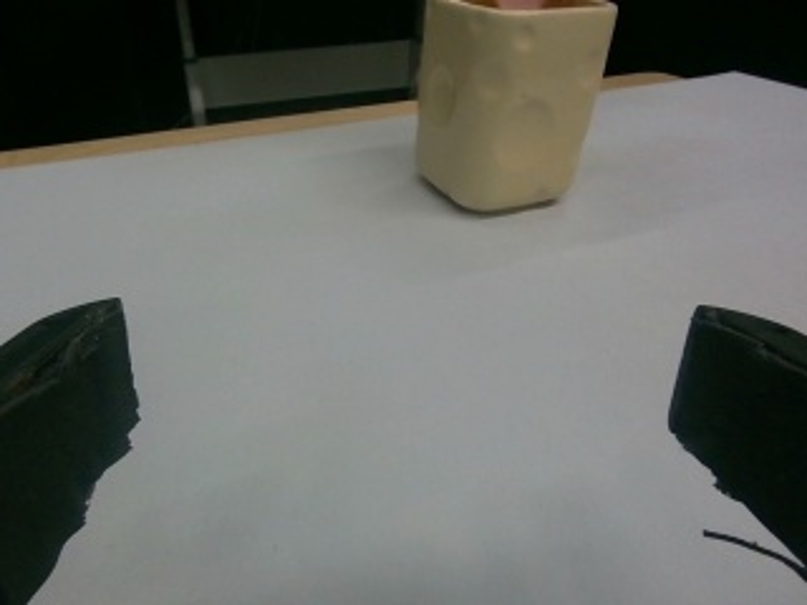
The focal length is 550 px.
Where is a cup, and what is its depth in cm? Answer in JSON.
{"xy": [513, 61], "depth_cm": 27.2}
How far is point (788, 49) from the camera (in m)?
0.942
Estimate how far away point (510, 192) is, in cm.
31.9
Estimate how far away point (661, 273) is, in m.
0.281
